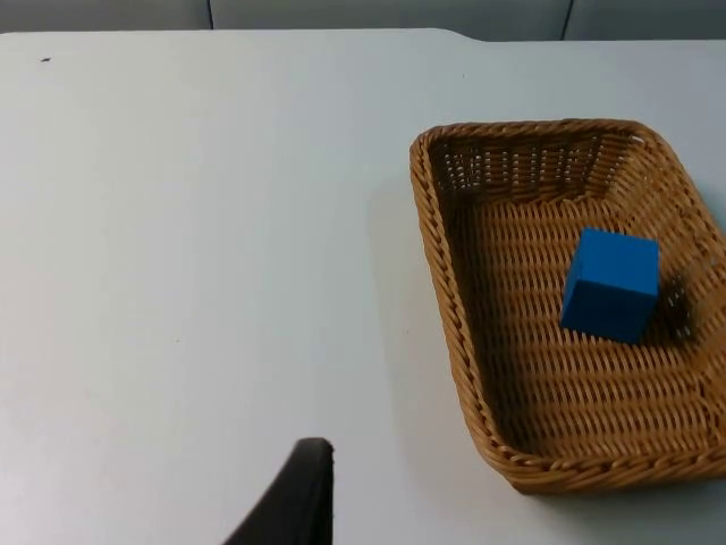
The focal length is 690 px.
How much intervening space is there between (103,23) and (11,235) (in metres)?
0.362

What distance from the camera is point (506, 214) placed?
557mm

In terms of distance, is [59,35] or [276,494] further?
[59,35]

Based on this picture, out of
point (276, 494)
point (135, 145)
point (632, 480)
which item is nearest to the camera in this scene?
point (276, 494)

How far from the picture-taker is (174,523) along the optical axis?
39.6 centimetres

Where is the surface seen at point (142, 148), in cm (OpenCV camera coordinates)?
(-19.6, -11.9, 61.0)

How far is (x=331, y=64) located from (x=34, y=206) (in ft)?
1.039

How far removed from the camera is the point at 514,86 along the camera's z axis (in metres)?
0.692

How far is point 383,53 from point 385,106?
0.301 ft

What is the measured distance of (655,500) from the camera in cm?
41.4

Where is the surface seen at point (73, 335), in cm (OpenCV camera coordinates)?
(-20.0, 3.4, 47.8)

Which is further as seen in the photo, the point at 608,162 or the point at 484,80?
the point at 484,80

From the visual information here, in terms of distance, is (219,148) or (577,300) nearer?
(577,300)

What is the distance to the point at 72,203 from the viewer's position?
562 millimetres

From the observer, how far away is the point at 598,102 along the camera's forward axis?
0.678 meters

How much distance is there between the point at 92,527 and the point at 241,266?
207 millimetres

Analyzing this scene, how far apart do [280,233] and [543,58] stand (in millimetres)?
364

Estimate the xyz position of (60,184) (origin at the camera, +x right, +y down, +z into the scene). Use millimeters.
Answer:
(-251, -83, 576)

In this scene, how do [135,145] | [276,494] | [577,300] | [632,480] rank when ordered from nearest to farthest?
[276,494]
[632,480]
[577,300]
[135,145]

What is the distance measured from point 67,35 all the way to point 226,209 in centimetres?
32.3

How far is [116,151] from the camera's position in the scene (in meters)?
0.606

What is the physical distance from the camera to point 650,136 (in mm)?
535

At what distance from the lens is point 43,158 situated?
0.597m
